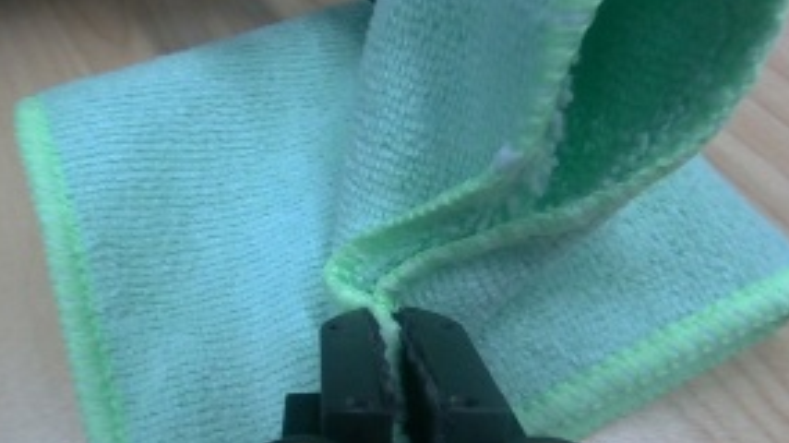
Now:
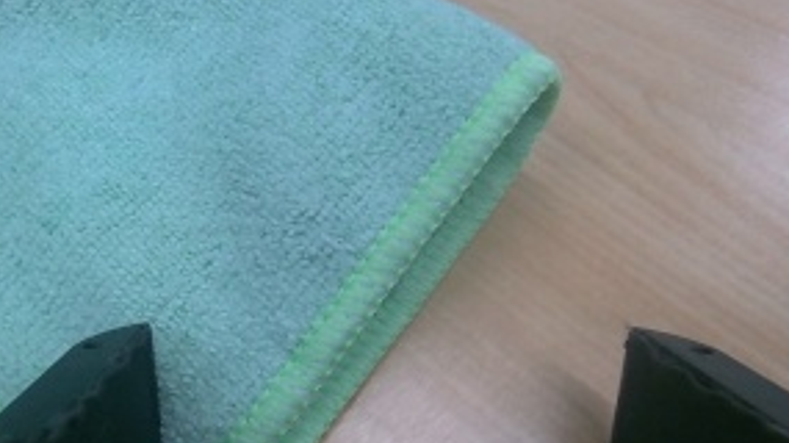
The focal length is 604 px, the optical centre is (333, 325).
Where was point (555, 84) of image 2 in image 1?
moved
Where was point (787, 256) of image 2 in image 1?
out of view
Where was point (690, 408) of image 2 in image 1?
on the gripper
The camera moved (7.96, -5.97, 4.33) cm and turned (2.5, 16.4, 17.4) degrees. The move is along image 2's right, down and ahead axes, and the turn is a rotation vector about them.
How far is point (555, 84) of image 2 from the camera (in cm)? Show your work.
Same point in image 1: it moved, so can't triangulate
Estimated depth ≈ 9.4 cm
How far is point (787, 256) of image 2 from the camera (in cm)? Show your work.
Same point in image 1: out of view, so can't triangulate
Estimated depth ≈ 12.0 cm
